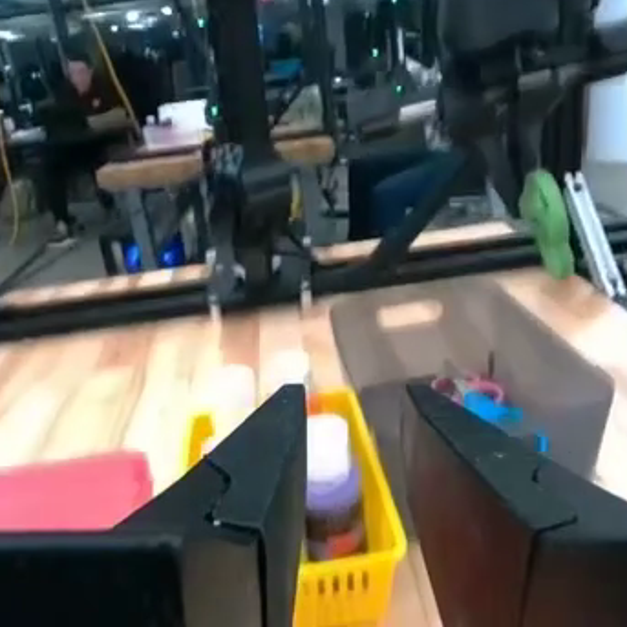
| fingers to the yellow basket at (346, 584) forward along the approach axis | 12 cm |
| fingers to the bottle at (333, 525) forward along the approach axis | 14 cm |
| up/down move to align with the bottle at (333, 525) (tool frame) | down 15 cm |
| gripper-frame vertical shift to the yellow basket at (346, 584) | down 17 cm |
